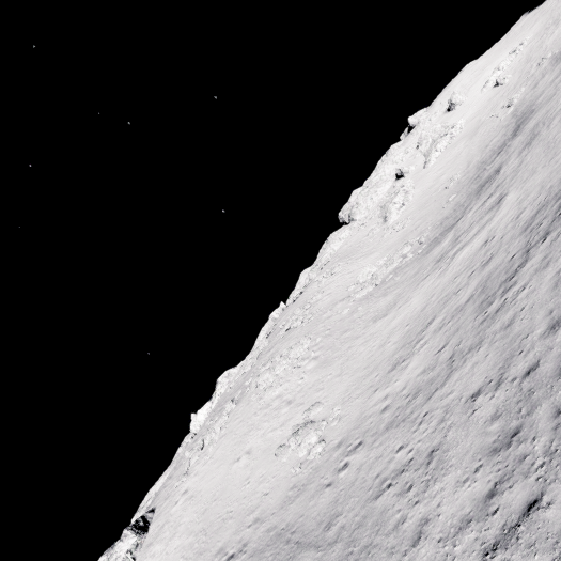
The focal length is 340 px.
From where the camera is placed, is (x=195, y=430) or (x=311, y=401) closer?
(x=311, y=401)

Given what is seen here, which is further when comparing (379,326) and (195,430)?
(195,430)

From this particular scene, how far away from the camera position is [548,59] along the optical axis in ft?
158

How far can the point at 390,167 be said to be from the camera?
76.1 m

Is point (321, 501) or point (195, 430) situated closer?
point (321, 501)

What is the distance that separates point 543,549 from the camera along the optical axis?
578 centimetres

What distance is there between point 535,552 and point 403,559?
12.1 ft

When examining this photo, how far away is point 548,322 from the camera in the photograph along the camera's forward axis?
33.9 ft

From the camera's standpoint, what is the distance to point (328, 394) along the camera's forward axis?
884 inches

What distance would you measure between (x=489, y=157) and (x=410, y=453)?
3891cm

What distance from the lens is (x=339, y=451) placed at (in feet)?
53.2

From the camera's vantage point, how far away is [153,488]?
40.0m

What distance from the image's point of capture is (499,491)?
24.6 feet

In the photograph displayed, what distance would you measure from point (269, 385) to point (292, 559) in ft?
62.7

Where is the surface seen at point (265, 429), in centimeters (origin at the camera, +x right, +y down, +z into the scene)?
(-110, 1150, 2562)

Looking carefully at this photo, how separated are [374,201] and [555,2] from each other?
43.6 meters

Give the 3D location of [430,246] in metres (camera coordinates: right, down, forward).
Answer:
(13.60, -3.00, 30.79)

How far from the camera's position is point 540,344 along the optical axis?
390 inches

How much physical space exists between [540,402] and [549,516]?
9.92ft

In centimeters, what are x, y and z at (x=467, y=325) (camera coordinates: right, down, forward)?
(834, 203, 1482)

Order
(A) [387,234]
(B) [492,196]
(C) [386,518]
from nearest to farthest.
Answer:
(C) [386,518]
(B) [492,196]
(A) [387,234]

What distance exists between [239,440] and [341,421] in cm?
1249

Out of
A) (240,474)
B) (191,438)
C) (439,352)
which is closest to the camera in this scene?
(439,352)
